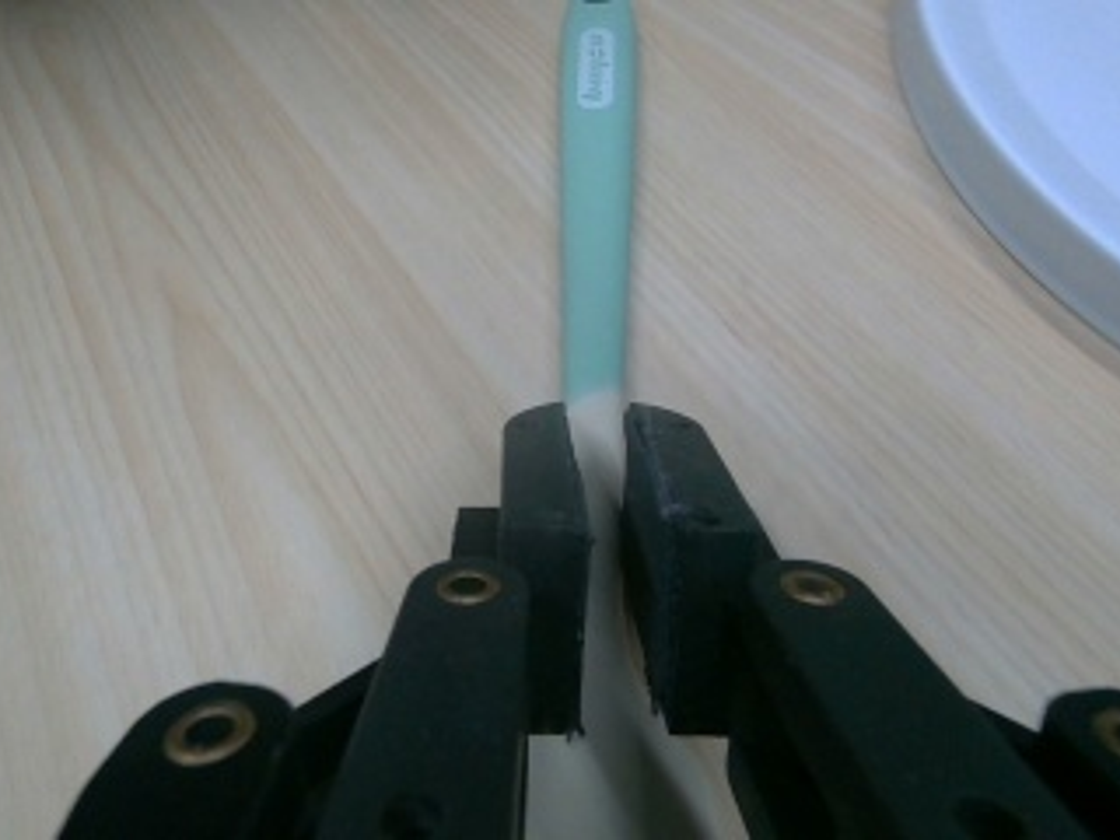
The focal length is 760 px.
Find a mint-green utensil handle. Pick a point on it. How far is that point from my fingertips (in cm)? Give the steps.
Where the fingertips would meet: pixel (591, 463), depth ≈ 11.2 cm
Mint-green utensil handle: pixel (600, 78), depth ≈ 14.5 cm
Forward = object depth − fingertip depth = 14.5 − 11.2 = 3.3 cm
Right of the fingertips ≈ 0.4 cm
Down from the fingertips ≈ -7.1 cm
Distance = √(forward² + right² + down²) = √(3.3² + 0.4² + (-7.1)²) = 7.8 cm
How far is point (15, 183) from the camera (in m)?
0.160
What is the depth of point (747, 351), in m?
0.126
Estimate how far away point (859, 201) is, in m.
0.139
